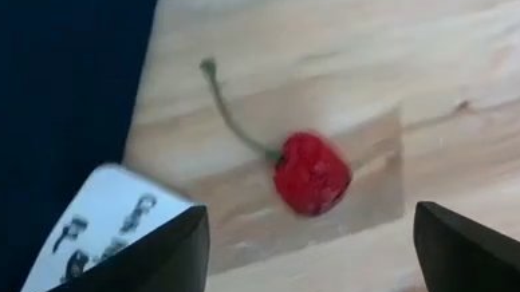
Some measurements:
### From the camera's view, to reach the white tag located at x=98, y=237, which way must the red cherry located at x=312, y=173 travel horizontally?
Left

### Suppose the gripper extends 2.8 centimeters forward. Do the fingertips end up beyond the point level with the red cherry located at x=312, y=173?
Yes

